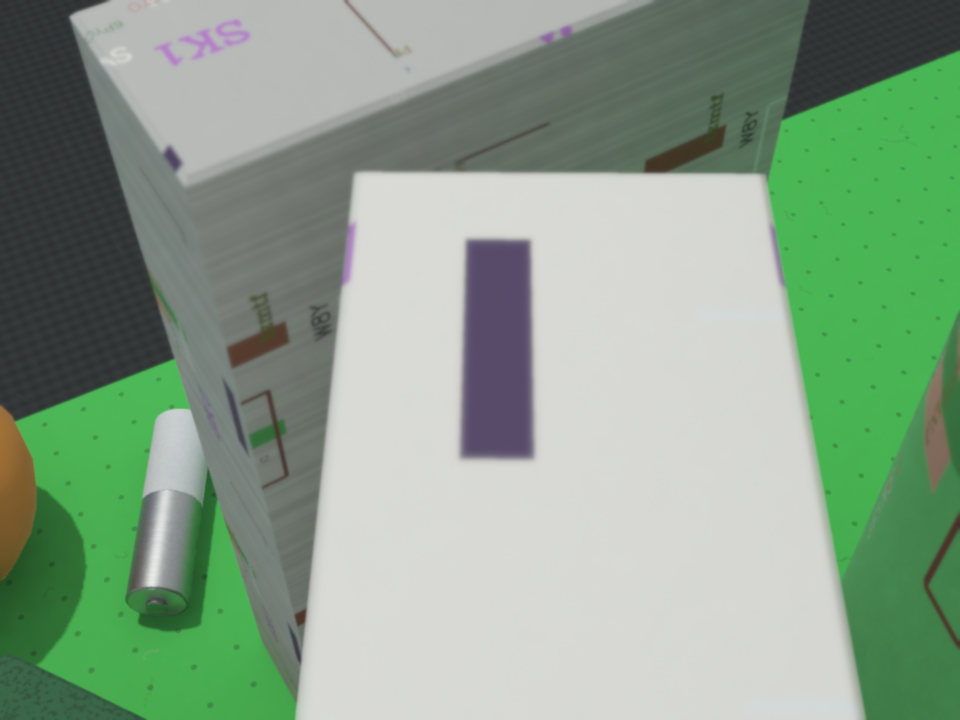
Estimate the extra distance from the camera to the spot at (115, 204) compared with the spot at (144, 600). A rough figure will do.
That's about 1184 millimetres.
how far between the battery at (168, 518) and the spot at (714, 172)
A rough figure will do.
~163 millimetres
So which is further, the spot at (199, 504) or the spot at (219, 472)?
The spot at (199, 504) sits farther back.
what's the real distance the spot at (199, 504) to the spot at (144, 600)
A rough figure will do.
Roughly 27 millimetres.
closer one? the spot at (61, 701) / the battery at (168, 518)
That's the spot at (61, 701).
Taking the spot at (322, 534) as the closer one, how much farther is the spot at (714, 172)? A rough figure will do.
Depth difference is 93 millimetres.
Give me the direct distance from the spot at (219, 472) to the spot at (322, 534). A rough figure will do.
Straight line: 128 millimetres.
